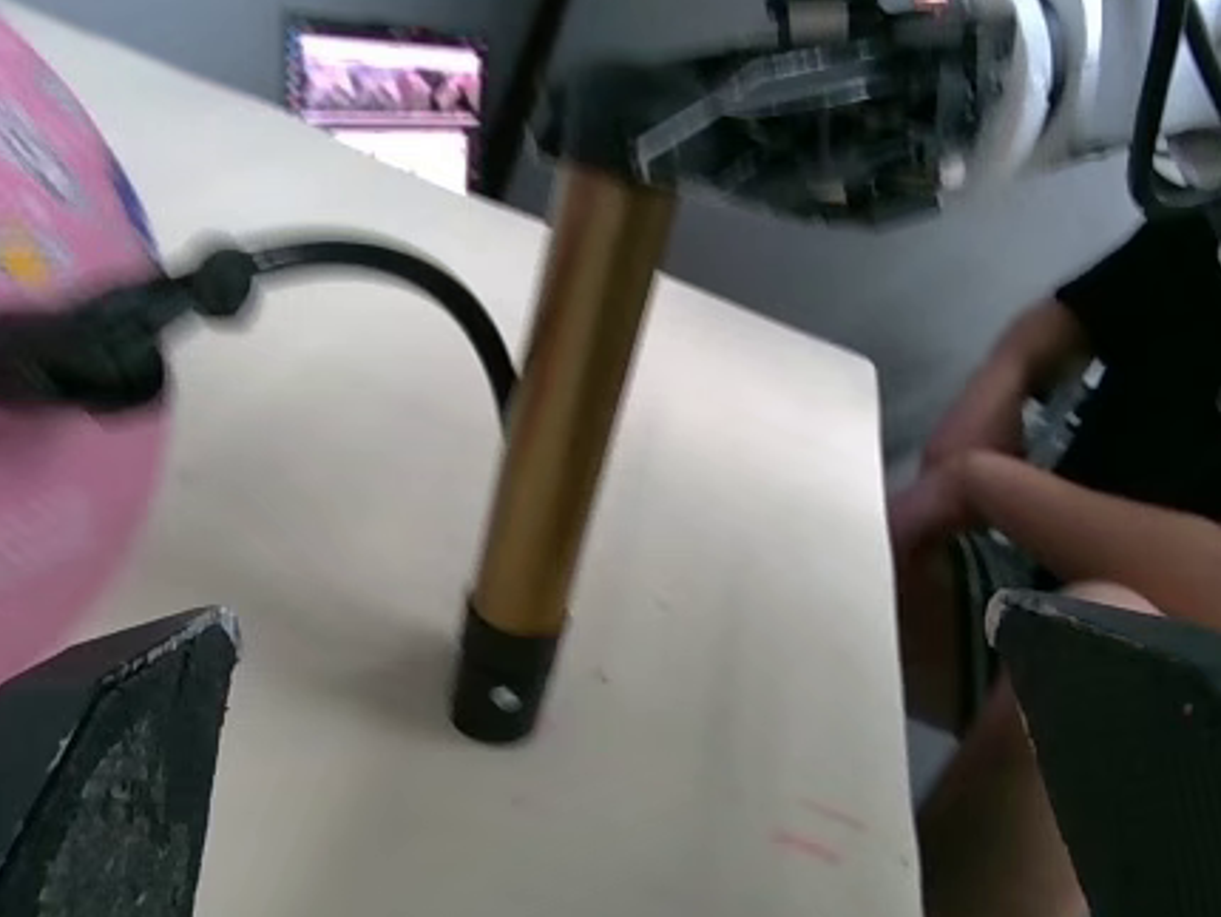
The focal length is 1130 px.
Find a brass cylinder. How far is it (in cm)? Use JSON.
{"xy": [609, 220], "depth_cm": 24.0}
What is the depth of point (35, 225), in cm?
18.6
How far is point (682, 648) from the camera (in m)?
0.390
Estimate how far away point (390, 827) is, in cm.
28.5
